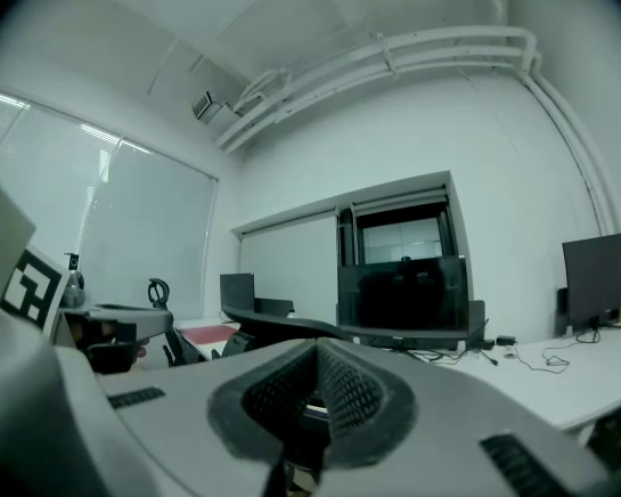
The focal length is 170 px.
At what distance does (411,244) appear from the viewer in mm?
1270

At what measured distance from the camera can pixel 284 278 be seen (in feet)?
5.25

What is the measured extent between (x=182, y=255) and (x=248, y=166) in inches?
54.75

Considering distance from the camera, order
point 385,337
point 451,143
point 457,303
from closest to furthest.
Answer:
point 457,303, point 385,337, point 451,143

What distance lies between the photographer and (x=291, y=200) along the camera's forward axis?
5.085ft

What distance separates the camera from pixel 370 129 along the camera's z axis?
4.045ft

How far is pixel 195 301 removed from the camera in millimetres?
1587

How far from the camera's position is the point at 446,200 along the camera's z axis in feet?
3.34

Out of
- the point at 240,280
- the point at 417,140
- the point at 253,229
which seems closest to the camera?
the point at 417,140

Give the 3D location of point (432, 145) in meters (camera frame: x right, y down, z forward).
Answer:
(0.840, -0.727, 0.941)

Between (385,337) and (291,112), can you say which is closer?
(385,337)

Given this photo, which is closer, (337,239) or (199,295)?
(337,239)

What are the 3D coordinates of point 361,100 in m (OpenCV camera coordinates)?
(0.488, -1.446, 1.345)

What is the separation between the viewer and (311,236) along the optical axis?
4.974 feet

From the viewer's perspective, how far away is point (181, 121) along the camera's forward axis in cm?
149.8

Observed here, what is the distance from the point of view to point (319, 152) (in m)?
1.48

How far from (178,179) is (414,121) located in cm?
227.8

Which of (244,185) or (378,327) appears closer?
(378,327)

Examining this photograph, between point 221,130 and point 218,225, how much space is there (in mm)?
1298

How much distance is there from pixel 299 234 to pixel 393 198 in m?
0.87

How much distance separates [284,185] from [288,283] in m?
0.95

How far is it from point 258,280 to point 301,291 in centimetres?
59.0

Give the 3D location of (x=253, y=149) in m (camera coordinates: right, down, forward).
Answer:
(-0.805, -1.391, 2.186)
